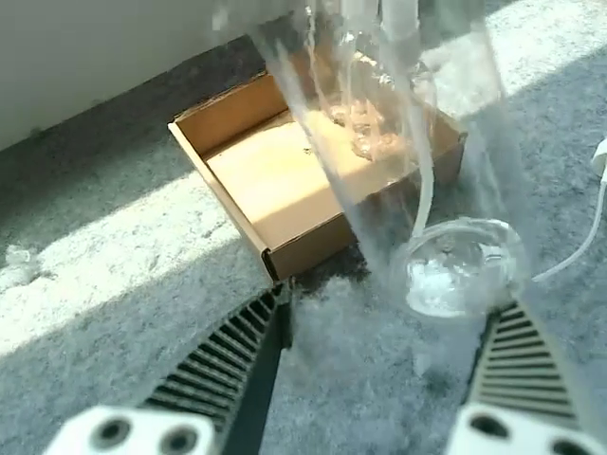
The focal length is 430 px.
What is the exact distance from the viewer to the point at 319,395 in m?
0.233

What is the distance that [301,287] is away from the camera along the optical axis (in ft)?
0.903

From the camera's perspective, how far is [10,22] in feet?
1.147

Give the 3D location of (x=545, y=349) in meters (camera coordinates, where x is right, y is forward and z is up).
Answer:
(0.052, 0.092, -0.026)

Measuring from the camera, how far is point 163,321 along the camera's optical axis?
0.902 feet

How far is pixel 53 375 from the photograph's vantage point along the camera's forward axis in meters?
0.264

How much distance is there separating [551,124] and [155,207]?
12.37 inches

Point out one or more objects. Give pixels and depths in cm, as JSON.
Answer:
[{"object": "cardboard box", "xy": [238, 114], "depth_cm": 35.2}]

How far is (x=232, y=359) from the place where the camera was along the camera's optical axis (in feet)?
0.327

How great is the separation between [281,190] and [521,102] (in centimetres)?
20.8

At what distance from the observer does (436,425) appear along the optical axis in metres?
0.216

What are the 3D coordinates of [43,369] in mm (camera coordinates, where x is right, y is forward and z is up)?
(-162, 268, -88)

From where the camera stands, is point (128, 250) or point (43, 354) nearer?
point (43, 354)

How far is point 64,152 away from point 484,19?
42.7 centimetres

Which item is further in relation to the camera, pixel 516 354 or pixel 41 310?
pixel 41 310

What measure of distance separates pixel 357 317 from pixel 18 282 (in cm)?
24.6

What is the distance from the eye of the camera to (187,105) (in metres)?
0.416

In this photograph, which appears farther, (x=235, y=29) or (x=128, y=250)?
(x=235, y=29)
